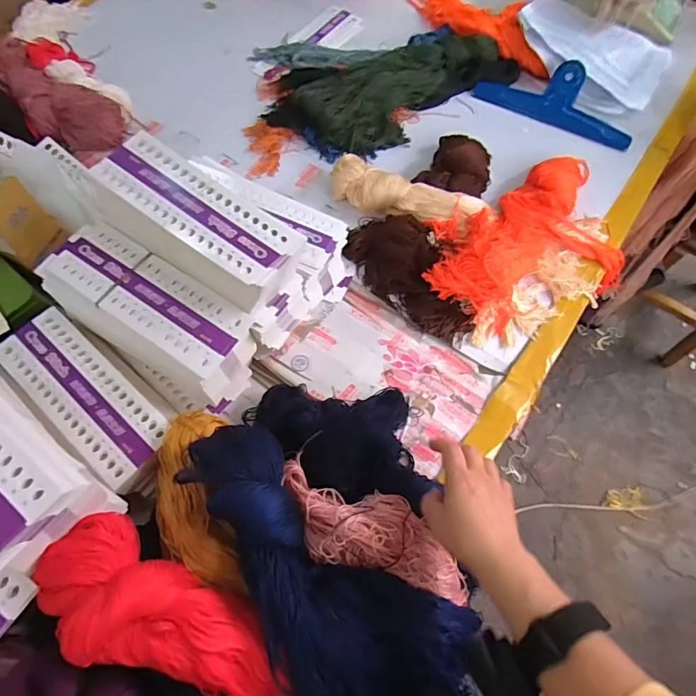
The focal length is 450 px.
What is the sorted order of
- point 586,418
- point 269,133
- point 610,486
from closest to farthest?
point 269,133 → point 610,486 → point 586,418

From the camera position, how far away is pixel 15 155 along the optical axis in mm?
693

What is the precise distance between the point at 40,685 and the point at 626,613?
4.336 feet

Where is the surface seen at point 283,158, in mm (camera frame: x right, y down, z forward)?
(-114, -334, 796)

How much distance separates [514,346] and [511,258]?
127 millimetres

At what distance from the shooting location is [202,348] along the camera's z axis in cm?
49.0

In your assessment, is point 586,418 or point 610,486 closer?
point 610,486

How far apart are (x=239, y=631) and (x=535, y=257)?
24.39 inches

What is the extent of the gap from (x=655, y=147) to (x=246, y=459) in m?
0.928

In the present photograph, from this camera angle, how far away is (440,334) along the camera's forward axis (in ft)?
2.137

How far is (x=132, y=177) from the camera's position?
0.510 metres

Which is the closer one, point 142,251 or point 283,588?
point 283,588

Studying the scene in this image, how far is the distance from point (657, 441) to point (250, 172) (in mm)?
1359

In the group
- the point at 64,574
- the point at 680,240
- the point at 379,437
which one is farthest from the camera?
the point at 680,240

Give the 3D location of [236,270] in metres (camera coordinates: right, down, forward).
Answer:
(-0.116, -0.080, 0.469)

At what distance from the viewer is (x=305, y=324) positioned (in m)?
0.653

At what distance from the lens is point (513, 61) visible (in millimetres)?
907

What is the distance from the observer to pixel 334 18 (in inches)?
38.28

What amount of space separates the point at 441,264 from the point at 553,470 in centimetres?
91.3

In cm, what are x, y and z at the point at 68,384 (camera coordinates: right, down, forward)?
(-32.1, 4.2, 51.9)

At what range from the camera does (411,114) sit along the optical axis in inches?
33.76

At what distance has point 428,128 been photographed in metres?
0.844

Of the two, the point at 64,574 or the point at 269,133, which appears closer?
the point at 64,574
